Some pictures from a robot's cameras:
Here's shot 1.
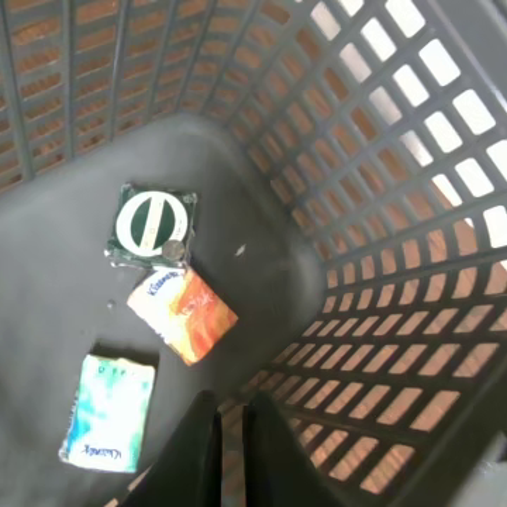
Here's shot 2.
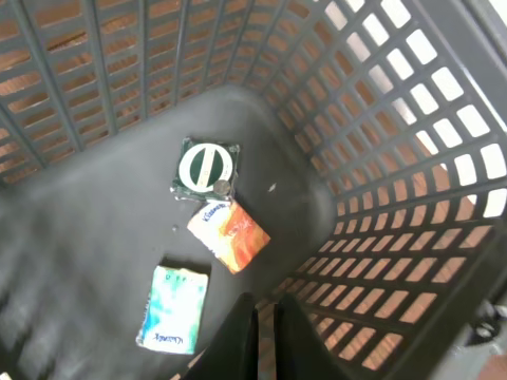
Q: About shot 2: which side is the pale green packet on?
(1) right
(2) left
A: 2
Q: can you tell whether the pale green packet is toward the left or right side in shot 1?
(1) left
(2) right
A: 1
